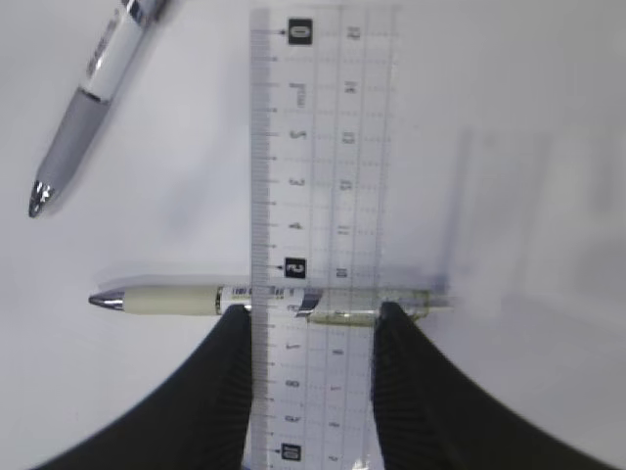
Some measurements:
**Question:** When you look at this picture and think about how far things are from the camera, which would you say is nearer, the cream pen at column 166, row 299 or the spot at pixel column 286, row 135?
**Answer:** Going with the spot at pixel column 286, row 135.

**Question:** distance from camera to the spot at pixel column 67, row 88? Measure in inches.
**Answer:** Around 7.6 in.

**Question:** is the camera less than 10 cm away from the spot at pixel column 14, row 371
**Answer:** no

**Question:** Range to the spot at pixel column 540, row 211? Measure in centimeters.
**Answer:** It's 19.1 cm away.

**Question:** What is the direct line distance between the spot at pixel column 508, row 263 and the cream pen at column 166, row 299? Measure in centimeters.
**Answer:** Around 14.0 cm, point to point.

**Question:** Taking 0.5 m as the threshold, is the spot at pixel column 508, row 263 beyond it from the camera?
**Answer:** no

